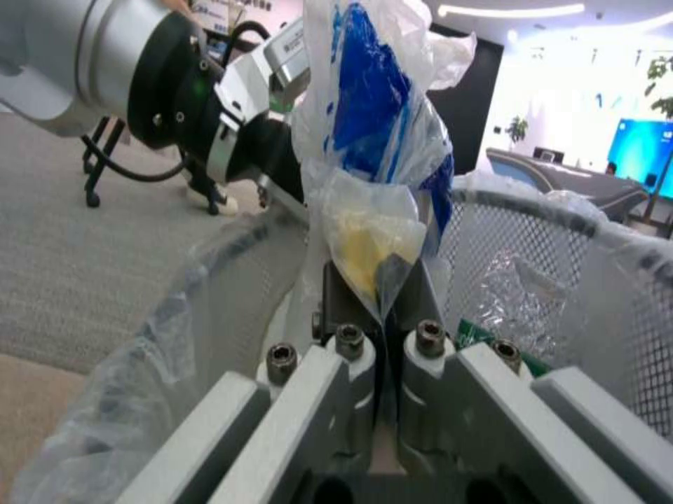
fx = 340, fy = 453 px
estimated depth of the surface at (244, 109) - 0.21 m
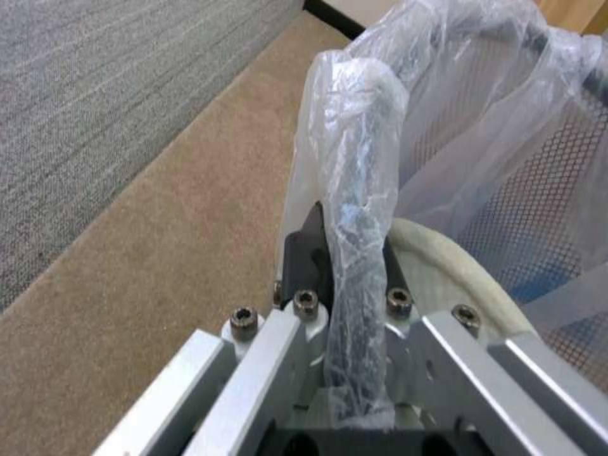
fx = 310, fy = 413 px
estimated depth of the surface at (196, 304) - 0.42 m
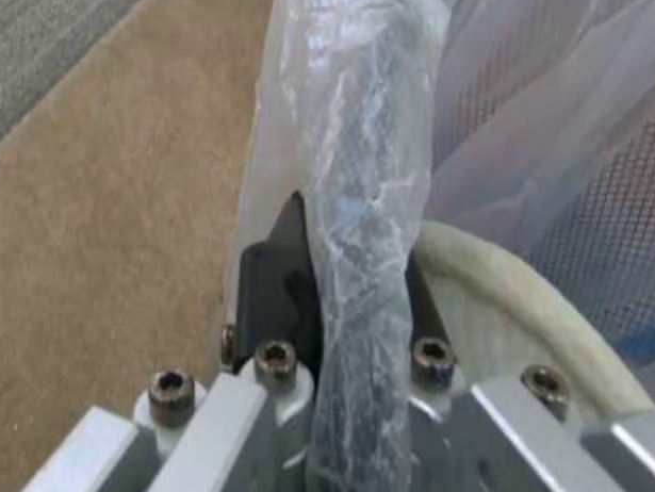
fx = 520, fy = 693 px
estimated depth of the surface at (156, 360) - 0.46 m
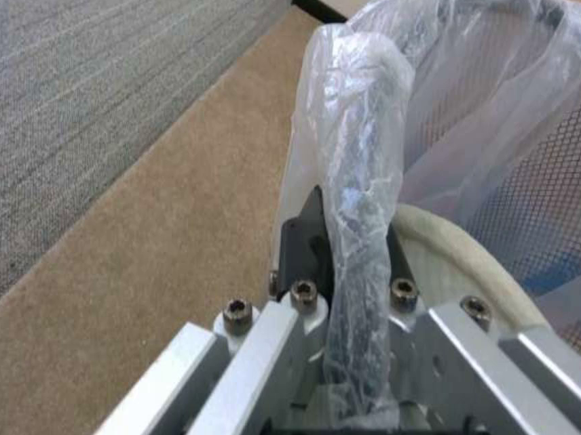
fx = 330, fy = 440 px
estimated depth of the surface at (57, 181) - 0.48 m
